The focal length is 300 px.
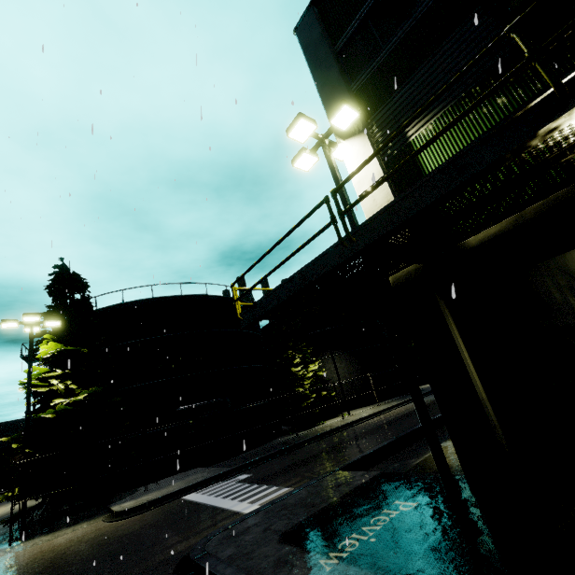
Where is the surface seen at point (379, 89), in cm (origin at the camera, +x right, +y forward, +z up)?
(256, 835, 551)

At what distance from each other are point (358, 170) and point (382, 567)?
620cm

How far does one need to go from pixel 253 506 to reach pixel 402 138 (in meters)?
11.9

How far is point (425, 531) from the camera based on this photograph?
5.12 metres

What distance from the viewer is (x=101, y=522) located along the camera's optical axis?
41.8 feet

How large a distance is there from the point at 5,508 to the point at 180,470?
2127 centimetres

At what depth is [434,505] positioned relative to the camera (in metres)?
5.96

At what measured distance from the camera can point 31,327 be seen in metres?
16.2

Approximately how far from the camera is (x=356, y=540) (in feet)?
17.7

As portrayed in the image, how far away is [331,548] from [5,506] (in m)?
38.6

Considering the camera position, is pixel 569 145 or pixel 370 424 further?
pixel 370 424

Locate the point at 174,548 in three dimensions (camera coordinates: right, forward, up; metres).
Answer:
(-3.04, 7.96, -7.01)

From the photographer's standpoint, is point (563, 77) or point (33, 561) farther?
point (33, 561)

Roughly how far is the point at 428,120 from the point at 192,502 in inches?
608

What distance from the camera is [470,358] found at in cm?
631

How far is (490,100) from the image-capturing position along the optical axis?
6212 mm

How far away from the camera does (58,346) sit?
1693 cm

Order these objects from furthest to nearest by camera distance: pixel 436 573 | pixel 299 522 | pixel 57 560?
pixel 57 560 > pixel 299 522 > pixel 436 573

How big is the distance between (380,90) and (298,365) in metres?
27.2

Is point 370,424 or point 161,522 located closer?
point 161,522

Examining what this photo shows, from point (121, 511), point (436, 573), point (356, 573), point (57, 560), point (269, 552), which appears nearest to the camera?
point (436, 573)

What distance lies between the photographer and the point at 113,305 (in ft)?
72.9

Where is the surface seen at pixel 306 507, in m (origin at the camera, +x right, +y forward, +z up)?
(0.50, 7.63, -5.68)
